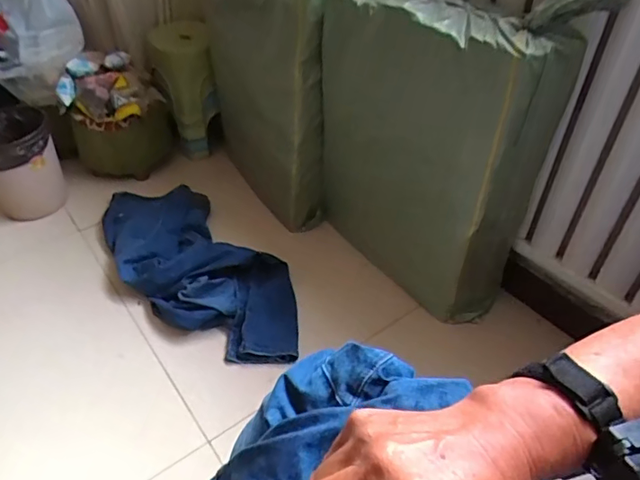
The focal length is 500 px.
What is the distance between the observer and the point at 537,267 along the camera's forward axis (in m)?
1.215

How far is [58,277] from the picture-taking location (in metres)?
1.419

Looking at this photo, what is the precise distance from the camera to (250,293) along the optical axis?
4.059 feet

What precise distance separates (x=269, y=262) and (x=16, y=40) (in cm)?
115.8

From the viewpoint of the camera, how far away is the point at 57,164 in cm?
156.0

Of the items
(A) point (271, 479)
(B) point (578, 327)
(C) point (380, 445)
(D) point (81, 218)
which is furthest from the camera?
(D) point (81, 218)

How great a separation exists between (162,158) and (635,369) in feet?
5.295

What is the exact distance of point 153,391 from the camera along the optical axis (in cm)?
109.8

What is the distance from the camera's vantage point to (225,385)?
1.116 meters

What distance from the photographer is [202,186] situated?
1834mm

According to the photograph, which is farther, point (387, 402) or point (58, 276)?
point (58, 276)

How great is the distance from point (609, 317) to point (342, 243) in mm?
700

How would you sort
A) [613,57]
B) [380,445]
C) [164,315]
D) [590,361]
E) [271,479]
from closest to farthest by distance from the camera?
1. [380,445]
2. [590,361]
3. [271,479]
4. [613,57]
5. [164,315]

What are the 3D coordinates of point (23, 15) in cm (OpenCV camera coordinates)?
(-95.2, -72.1, 156.5)

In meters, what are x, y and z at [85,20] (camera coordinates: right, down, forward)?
(-0.858, -0.805, 1.796)

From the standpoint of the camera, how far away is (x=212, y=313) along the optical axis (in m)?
1.168

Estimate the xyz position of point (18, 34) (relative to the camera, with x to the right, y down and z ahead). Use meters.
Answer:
(-0.994, -0.676, 1.602)

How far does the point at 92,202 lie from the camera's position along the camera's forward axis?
63.90 inches

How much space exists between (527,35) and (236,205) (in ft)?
3.965

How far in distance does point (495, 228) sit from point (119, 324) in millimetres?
921

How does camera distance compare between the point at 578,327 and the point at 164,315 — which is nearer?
the point at 164,315

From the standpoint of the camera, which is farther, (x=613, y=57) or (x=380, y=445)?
(x=613, y=57)

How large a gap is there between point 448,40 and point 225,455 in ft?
2.987
